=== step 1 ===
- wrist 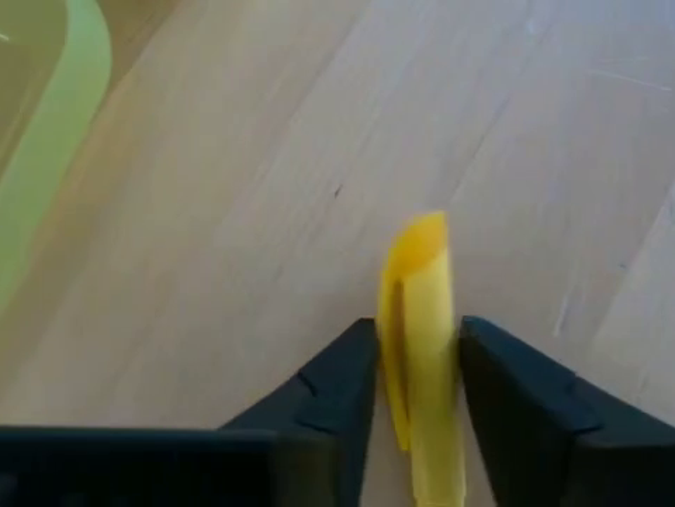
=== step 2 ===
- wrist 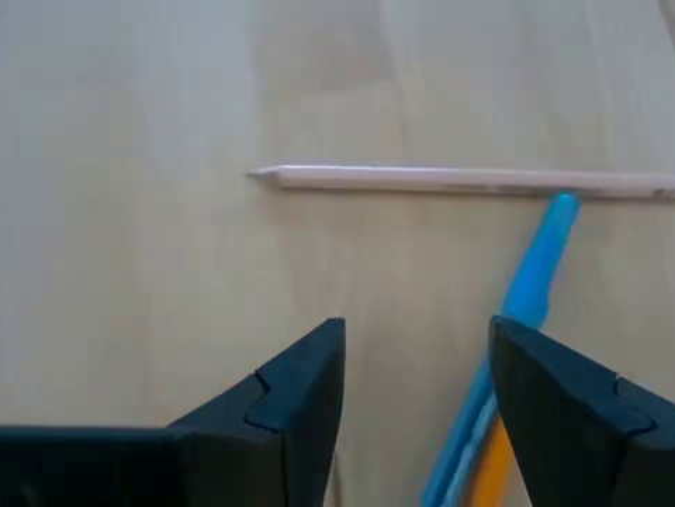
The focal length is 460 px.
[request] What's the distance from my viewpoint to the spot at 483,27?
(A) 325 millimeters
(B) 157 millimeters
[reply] (B) 157 millimeters
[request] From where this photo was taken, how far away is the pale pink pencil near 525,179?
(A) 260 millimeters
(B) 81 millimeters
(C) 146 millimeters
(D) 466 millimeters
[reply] (C) 146 millimeters
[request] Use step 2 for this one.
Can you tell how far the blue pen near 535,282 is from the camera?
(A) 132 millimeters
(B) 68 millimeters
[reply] (A) 132 millimeters
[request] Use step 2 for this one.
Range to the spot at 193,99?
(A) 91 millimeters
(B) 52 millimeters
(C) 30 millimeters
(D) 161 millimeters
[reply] (D) 161 millimeters
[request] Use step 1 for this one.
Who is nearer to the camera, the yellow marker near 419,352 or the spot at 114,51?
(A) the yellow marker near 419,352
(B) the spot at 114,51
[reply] (A) the yellow marker near 419,352
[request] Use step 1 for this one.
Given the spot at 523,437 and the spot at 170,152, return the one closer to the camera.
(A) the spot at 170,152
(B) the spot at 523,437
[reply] (B) the spot at 523,437
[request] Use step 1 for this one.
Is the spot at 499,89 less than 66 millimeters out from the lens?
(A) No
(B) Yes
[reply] (A) No
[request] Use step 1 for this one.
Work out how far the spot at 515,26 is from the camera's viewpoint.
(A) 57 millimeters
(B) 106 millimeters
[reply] (B) 106 millimeters
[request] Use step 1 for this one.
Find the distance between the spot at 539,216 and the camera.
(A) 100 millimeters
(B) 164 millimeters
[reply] (A) 100 millimeters
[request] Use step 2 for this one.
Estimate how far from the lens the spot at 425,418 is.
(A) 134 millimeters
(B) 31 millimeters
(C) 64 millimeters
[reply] (A) 134 millimeters
